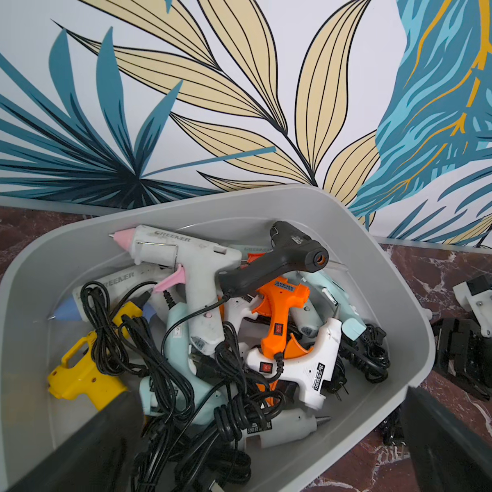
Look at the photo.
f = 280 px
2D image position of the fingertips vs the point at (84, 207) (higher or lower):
Lower.
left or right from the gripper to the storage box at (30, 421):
Left.
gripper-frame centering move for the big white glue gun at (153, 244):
5.8 inches left, 2.6 inches down.
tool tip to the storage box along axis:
3.3 inches.
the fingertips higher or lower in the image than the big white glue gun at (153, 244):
Lower.
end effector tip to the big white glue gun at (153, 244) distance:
11.5 inches.
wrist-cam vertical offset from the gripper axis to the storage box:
5.7 inches down.
